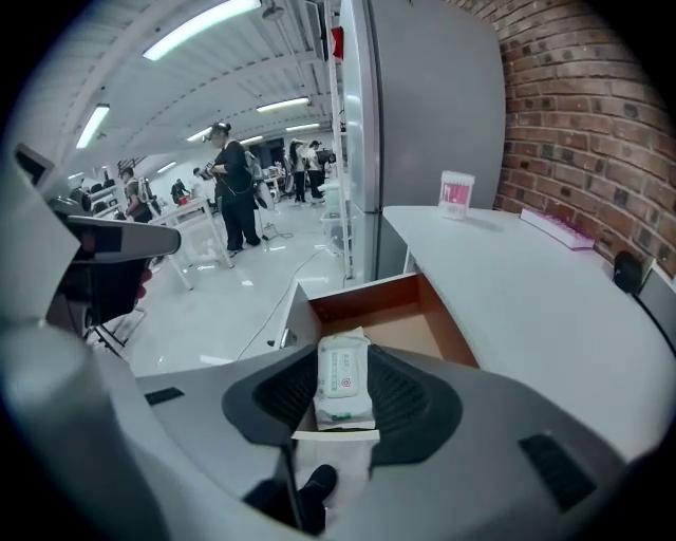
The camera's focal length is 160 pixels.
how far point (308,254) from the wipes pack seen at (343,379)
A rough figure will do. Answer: 152 centimeters.
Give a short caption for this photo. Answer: Gripper over an open drawer in a workshop
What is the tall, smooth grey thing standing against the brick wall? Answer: A refrigerator or tall cabinet
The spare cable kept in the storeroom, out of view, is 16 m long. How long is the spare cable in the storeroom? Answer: 16 m
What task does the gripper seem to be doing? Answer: Moving a white packet into or out of a drawer
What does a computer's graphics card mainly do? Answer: Renders images for the display
